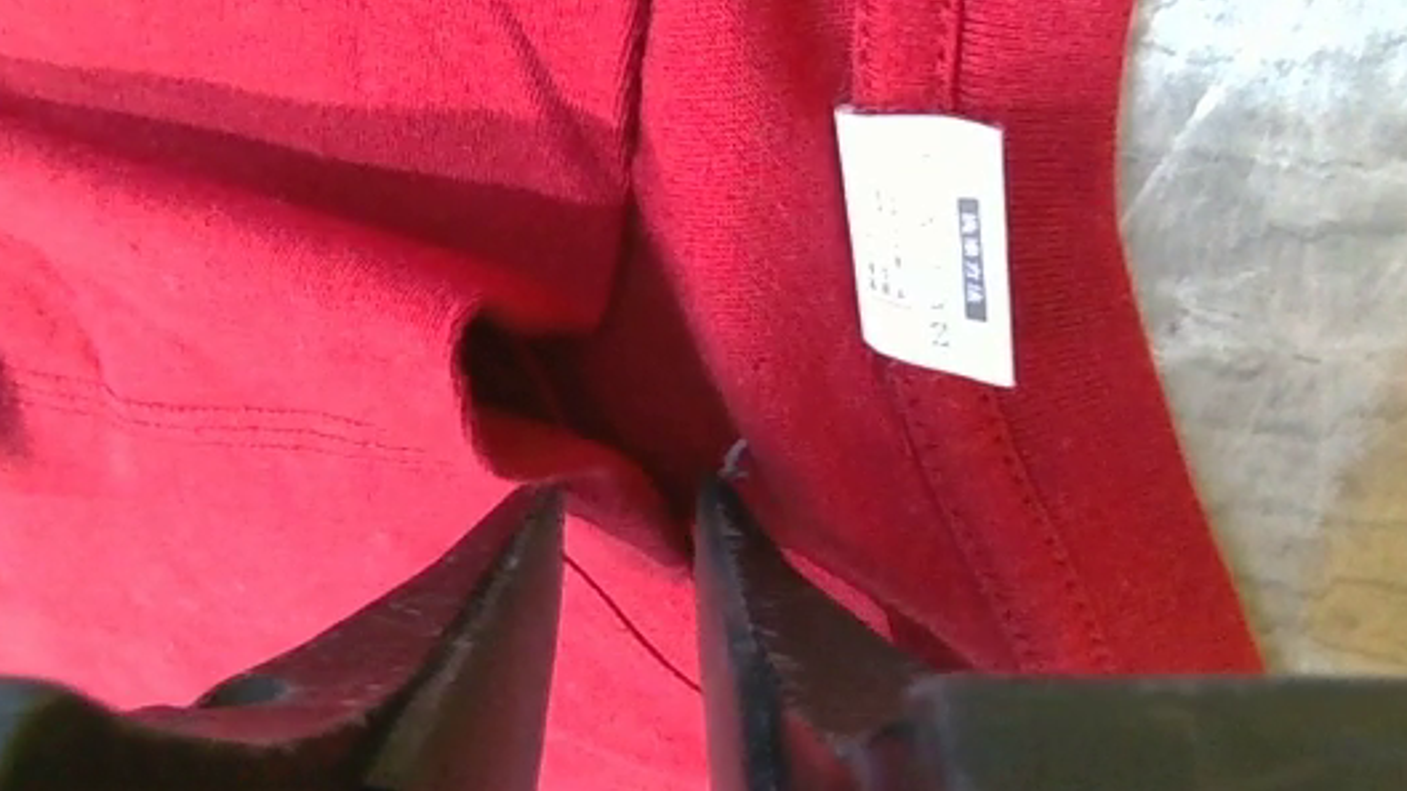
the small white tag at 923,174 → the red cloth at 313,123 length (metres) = 0.082
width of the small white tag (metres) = 0.016
